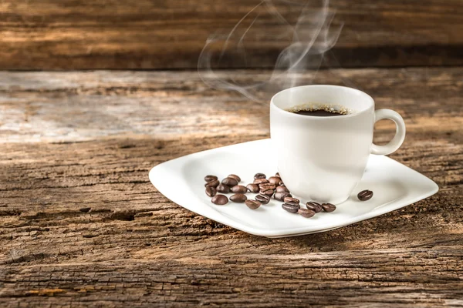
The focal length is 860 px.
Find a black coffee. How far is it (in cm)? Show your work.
Position in the image: (320, 112)
Endpoints: (288, 110), (348, 112)
Span in the image = √((348 − 288)² + (112 − 110)²) = 60 px
Physical span ≈ 4.2 cm
Distance = focal length × physical span ÷ span in the image = 860 × 4.2 ÷ 60 = 60.2 cm
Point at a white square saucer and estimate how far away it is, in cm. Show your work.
Position in the image: (272, 215)
Endpoints: (150, 179), (434, 192)
Span in the image = √((434 − 150)² + (192 − 179)²) = 284 px
Physical span ≈ 19.5 cm
Distance = focal length × physical span ÷ span in the image = 860 × 19.5 ÷ 284 = 59.0 cm
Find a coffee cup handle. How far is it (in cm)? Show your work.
Position in the image: (396, 137)
Endpoints: (386, 154), (392, 110)
Span in the image = √((392 − 386)² + (154 − 110)²) = 44 px
Physical span ≈ 3.0 cm
Distance = focal length × physical span ÷ span in the image = 860 × 3.0 ÷ 44 = 58.6 cm
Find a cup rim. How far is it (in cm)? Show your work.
Position in the image: (323, 117)
Endpoints: (270, 103), (373, 103)
Span in the image = 373 − 270 = 103 px
Physical span ≈ 6.6 cm
Distance = focal length × physical span ÷ span in the image = 860 × 6.6 ÷ 103 = 55.1 cm
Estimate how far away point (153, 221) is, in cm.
57.2
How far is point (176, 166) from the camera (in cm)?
61.6
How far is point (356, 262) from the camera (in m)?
0.523
